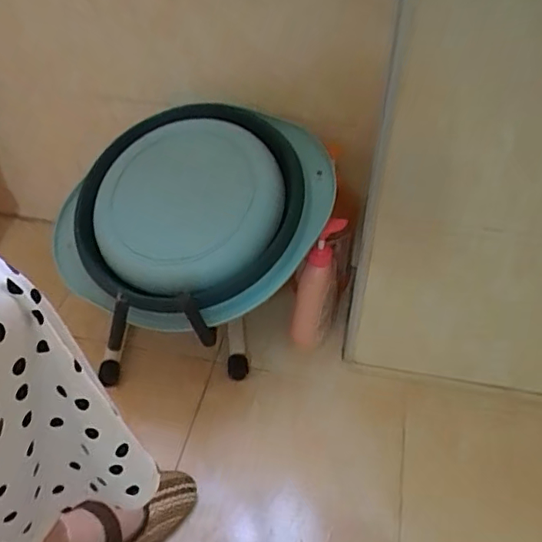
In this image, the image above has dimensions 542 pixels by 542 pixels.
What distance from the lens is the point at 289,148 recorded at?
78.0cm

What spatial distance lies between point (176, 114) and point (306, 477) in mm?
562

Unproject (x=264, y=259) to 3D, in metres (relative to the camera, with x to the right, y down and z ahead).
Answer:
(-0.009, -0.015, 0.739)

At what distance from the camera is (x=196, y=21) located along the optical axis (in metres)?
0.834

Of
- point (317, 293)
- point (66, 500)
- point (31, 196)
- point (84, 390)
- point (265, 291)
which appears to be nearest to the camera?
point (84, 390)

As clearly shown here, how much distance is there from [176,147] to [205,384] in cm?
36.1

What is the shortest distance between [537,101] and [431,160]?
134 mm

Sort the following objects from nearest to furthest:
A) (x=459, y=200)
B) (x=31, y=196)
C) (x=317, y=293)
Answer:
(x=459, y=200)
(x=317, y=293)
(x=31, y=196)

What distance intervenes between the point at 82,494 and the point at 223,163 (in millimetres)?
476

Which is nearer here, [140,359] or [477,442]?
[477,442]

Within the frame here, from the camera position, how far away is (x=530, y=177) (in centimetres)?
60.6

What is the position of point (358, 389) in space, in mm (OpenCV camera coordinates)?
(130, 175, 814)

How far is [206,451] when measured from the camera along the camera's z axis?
75.9 centimetres

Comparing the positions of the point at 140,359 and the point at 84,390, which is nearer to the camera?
the point at 84,390

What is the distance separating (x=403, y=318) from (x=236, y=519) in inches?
14.20

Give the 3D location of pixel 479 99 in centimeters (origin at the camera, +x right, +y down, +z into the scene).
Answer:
(20.7, -17.0, 54.7)

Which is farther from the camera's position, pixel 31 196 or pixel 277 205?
pixel 31 196

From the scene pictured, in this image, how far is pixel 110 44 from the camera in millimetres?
867

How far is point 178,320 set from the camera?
0.741 meters

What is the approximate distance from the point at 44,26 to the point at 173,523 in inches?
29.52

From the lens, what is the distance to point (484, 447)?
2.437 feet

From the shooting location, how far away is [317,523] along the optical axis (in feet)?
2.240

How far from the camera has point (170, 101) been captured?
93.6 centimetres
